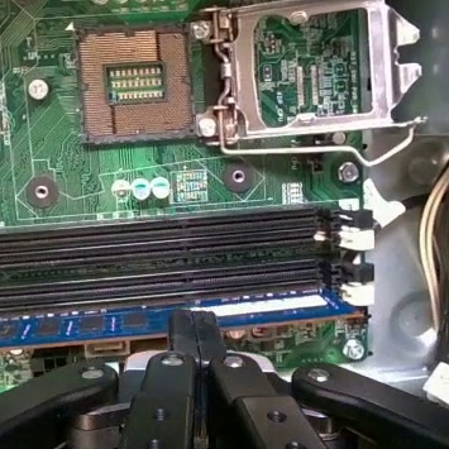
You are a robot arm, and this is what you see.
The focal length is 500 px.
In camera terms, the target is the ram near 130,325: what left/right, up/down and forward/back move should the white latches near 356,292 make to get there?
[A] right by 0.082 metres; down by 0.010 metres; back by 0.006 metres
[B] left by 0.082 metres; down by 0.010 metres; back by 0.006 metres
B
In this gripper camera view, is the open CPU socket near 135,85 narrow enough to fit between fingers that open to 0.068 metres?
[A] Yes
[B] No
A
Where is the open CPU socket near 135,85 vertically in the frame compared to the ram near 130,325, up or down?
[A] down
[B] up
B
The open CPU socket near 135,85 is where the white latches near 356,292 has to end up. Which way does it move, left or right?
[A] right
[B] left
B
